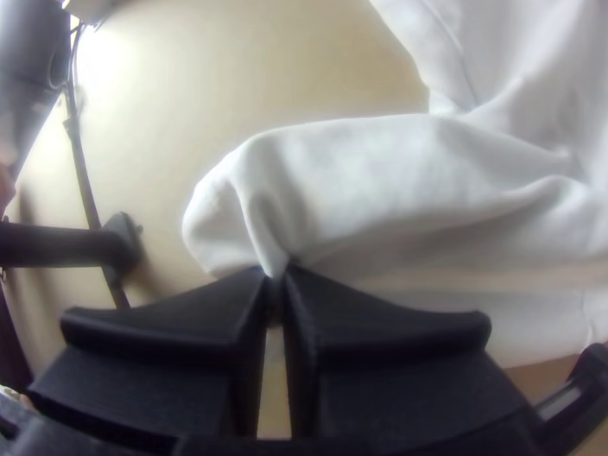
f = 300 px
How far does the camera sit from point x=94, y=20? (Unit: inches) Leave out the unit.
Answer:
9
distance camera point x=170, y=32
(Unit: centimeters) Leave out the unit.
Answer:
19
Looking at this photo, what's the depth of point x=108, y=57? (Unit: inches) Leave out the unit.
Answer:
9
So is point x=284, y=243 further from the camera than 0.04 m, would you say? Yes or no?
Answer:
Yes.
